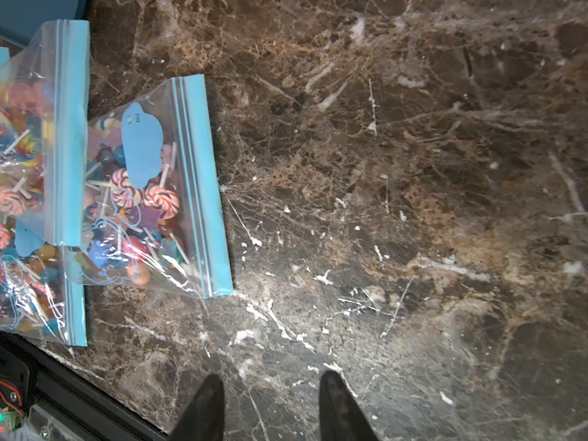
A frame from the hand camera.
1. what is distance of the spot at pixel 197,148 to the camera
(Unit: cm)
21.5 cm
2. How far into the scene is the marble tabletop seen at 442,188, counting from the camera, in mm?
191 mm
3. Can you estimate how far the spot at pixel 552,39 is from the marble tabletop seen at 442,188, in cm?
9.1 cm
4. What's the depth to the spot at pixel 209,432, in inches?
2.8 in
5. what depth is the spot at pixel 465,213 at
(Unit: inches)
7.5 in
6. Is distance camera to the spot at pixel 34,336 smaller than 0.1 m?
Nope
